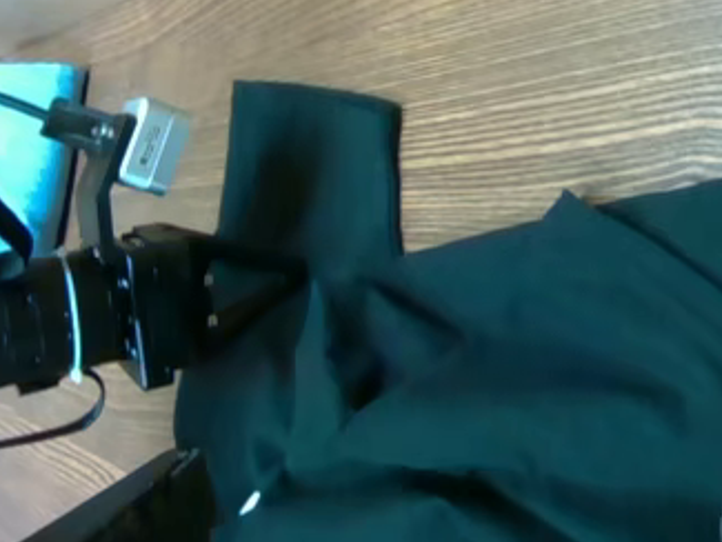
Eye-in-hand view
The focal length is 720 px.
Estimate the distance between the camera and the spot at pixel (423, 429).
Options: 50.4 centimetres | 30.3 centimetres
30.3 centimetres
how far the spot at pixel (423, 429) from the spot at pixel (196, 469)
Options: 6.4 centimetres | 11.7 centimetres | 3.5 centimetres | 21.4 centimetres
21.4 centimetres
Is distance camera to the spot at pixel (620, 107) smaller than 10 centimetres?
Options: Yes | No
No
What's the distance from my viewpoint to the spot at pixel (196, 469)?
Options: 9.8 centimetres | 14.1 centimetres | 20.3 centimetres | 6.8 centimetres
9.8 centimetres
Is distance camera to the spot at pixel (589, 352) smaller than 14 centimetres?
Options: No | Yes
No
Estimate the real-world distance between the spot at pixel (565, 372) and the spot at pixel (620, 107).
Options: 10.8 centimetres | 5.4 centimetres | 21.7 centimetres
10.8 centimetres
